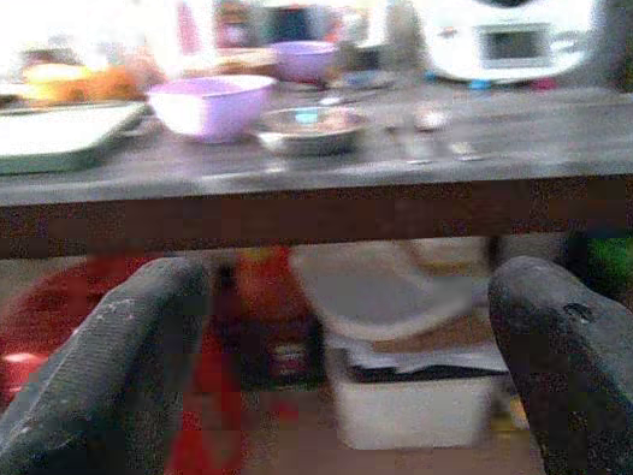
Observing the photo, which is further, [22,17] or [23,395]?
[22,17]

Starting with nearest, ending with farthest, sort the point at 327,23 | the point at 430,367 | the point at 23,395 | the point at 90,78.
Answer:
the point at 23,395
the point at 90,78
the point at 430,367
the point at 327,23

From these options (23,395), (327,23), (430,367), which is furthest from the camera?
(327,23)

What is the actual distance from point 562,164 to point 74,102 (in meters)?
0.70

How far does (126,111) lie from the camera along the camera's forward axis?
694 mm

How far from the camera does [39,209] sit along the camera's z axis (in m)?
0.46

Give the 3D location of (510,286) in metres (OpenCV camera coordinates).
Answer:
(0.038, 0.010, 0.095)

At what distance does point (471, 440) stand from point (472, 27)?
785 mm

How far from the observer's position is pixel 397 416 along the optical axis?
0.92 metres

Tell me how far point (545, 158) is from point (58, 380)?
49.3 centimetres

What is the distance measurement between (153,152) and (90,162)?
6.6 centimetres

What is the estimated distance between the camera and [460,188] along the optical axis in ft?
1.52

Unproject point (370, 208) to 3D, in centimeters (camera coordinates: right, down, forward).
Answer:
(5.2, -2.7, 47.2)

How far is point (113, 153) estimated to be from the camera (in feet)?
1.82

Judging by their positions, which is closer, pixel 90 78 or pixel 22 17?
pixel 90 78

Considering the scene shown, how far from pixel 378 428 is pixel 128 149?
2.267ft

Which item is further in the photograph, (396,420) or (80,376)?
(396,420)

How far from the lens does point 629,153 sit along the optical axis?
476mm

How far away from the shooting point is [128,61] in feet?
2.69

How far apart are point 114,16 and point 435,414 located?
890 millimetres

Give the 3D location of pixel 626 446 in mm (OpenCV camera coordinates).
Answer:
(39, 26, 59)

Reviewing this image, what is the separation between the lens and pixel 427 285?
1008mm

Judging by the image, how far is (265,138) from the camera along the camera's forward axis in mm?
489
